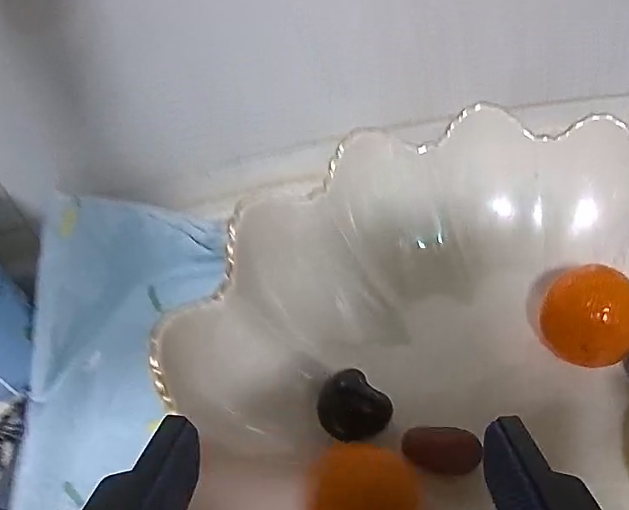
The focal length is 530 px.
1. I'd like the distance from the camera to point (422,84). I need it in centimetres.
24.0 centimetres
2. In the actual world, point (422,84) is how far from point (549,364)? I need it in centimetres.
14.3 centimetres
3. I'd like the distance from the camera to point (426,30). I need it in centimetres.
21.8 centimetres
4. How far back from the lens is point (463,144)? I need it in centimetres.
24.2 centimetres
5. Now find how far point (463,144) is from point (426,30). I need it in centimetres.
5.8 centimetres
